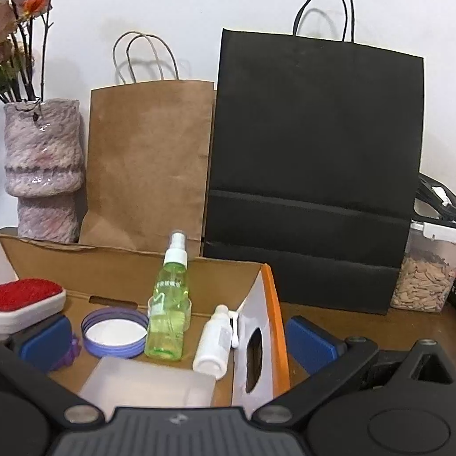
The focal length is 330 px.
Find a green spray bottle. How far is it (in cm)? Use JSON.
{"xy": [169, 301], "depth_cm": 28.5}
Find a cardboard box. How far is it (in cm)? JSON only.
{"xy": [261, 319], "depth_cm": 26.2}
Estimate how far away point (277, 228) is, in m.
0.377
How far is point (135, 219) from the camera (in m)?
0.465
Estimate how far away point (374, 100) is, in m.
0.299
